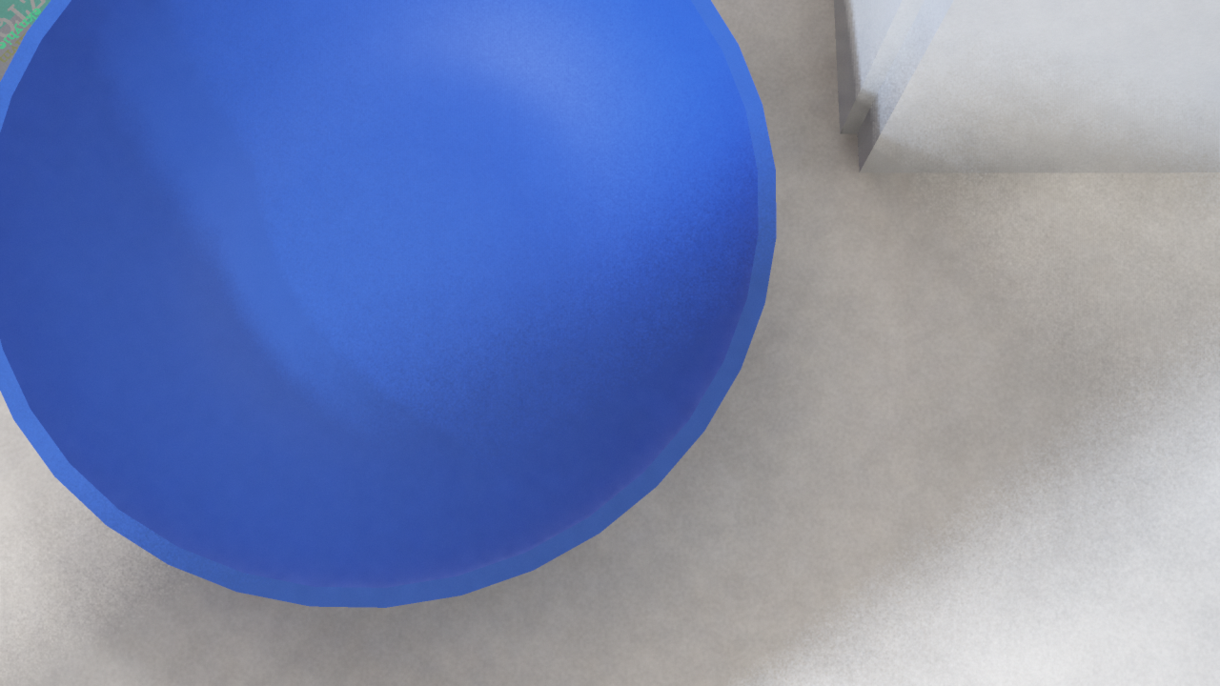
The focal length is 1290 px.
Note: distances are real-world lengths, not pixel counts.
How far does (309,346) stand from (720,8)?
107 millimetres

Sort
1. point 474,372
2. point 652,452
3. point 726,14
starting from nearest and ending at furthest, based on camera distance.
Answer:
point 652,452 < point 474,372 < point 726,14

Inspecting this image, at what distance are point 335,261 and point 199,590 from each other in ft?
0.216

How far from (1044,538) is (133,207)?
18.0cm

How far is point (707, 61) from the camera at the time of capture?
22.4 cm

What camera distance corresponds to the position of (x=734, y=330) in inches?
8.18

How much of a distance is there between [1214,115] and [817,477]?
9.6 cm

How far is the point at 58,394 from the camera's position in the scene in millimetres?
214

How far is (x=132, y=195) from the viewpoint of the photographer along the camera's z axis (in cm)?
23.8

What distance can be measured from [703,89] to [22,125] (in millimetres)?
117

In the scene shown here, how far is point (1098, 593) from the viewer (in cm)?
23.7

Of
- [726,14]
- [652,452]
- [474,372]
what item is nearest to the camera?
[652,452]

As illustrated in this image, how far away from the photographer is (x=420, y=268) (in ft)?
0.807

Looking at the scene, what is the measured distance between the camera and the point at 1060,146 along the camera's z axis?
9.51 inches

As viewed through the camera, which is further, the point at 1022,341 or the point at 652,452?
the point at 1022,341

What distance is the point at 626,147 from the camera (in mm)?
244

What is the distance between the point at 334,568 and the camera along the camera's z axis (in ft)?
0.691

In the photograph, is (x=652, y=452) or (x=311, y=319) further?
(x=311, y=319)

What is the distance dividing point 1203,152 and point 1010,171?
35 millimetres

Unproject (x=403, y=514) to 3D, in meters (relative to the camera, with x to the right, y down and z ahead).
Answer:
(-0.036, 0.030, 0.226)

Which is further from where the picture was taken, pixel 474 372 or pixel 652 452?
pixel 474 372

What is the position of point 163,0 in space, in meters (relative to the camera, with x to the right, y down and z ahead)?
(-0.081, -0.062, 0.234)

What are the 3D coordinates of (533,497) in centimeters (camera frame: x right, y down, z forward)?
(-1.3, 2.7, 22.3)
